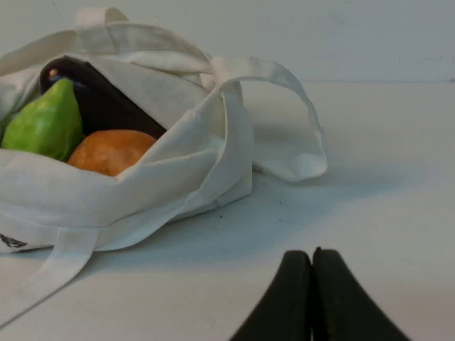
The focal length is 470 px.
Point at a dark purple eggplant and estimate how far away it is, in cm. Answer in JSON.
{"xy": [111, 112], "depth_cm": 33.8}
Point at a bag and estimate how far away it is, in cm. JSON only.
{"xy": [34, 203], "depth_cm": 27.5}
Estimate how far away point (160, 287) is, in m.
0.308
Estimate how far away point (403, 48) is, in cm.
52.9
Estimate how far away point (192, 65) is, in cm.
35.4
